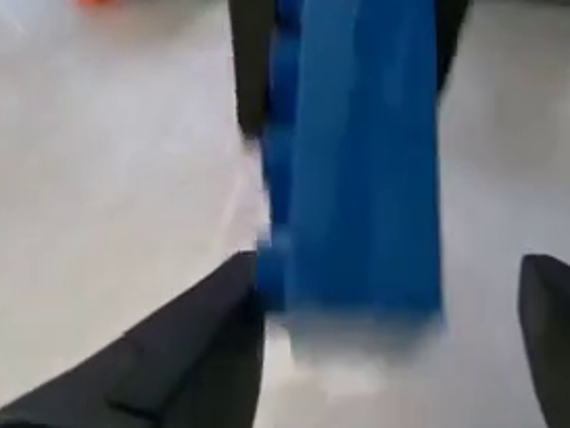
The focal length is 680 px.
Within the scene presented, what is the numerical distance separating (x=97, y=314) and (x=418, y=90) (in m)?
0.195

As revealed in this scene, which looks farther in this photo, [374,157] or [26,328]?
[26,328]

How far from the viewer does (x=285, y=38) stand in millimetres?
104

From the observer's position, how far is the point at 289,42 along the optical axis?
102 mm

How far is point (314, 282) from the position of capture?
8.4 centimetres

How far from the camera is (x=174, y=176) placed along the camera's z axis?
299 mm

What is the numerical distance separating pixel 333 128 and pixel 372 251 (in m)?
0.018

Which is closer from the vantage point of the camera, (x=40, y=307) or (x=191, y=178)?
(x=40, y=307)

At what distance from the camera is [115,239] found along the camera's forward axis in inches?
11.08

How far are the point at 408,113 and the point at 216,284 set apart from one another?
0.116ft

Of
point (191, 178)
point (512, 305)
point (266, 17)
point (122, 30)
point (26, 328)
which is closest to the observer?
point (266, 17)

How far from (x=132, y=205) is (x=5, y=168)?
78mm

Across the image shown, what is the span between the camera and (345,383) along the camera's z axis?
219 millimetres

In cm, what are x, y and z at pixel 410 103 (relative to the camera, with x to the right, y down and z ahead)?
(1.7, -1.5, 9.2)

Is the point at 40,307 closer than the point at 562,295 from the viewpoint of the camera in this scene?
No

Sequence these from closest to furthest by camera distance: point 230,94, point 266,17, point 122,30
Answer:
point 266,17 < point 230,94 < point 122,30

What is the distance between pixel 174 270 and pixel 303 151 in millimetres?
183

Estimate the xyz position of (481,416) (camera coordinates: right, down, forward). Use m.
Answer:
(0.059, 0.060, 0.203)

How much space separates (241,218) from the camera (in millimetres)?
274

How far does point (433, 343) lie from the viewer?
8.69 inches

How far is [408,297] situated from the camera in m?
0.082

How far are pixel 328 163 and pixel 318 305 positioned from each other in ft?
0.060

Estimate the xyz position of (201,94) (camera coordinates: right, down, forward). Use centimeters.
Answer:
(-4.1, -5.9, 33.1)
